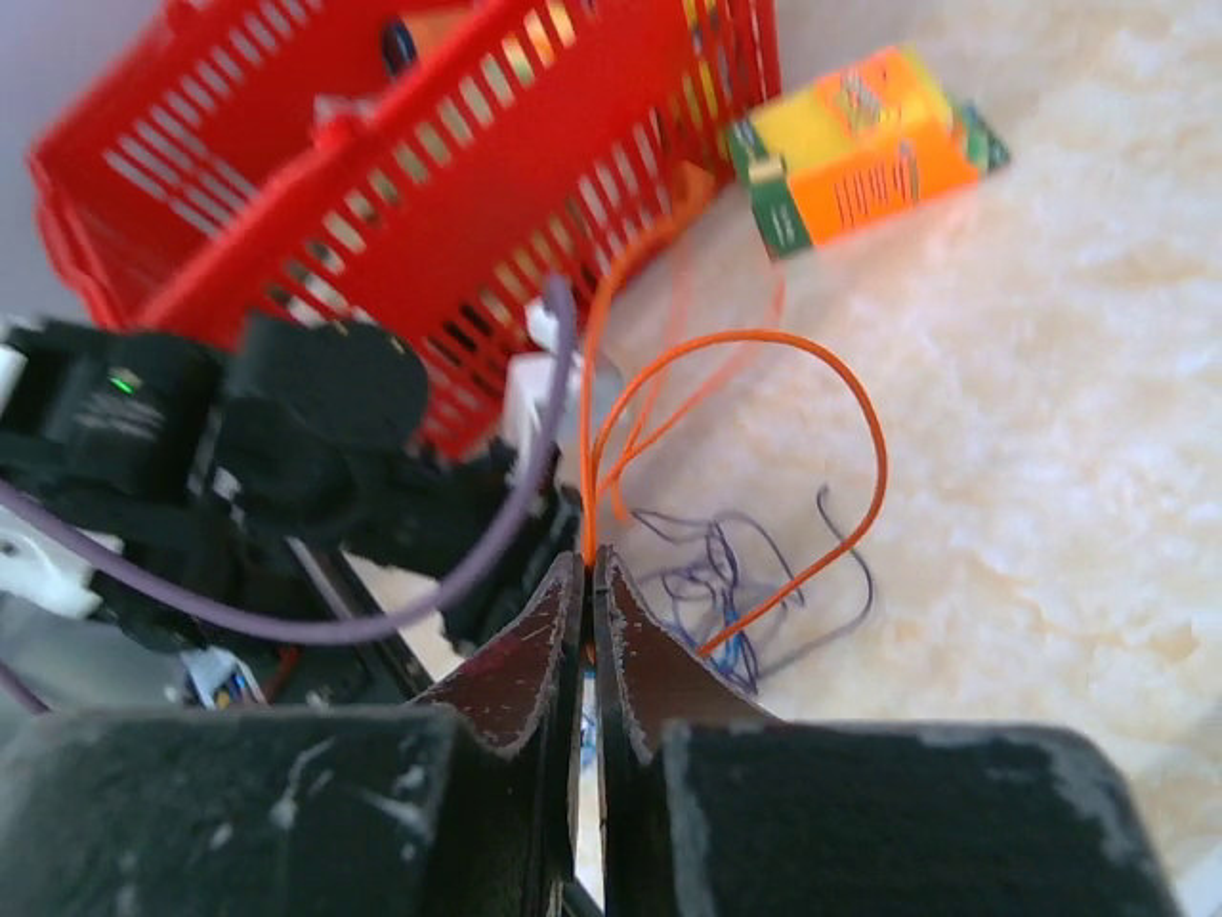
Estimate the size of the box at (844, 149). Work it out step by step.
True span ≈ 12.9 cm
Endpoints: (749, 189), (960, 103)
Span in the image = √((960 - 749)² + (189 - 103)²) = 228 px
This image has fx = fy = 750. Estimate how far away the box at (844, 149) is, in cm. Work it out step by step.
Depth = focal length · true span / span in the image = 750 · 12.9 / 228 = 42.4 cm
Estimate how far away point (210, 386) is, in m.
0.313
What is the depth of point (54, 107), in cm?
55.0
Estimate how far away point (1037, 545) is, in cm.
36.8
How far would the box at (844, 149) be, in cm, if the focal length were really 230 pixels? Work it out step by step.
Depth = focal length · true span / span in the image = 230 · 12.9 / 228 = 13.0 cm
